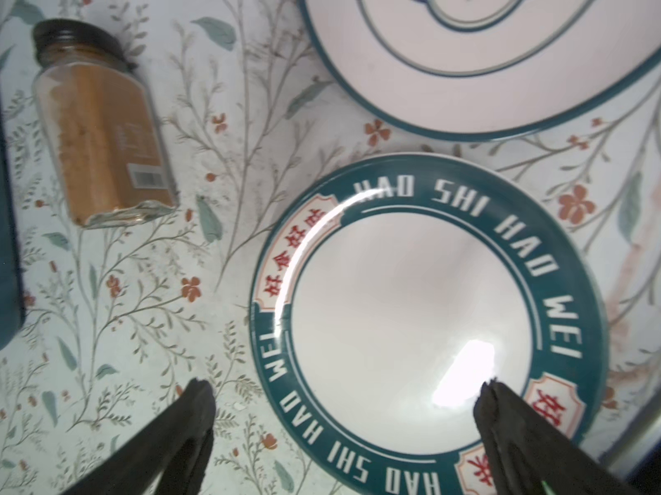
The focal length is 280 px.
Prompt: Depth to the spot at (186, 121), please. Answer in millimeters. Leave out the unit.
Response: 190

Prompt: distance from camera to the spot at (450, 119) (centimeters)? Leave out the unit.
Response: 12.5

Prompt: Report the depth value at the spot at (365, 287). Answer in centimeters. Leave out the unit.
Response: 16.6

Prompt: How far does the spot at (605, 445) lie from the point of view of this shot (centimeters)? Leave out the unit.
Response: 13.4

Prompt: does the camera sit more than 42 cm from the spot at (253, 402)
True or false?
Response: false

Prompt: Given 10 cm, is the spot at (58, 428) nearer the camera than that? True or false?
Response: false

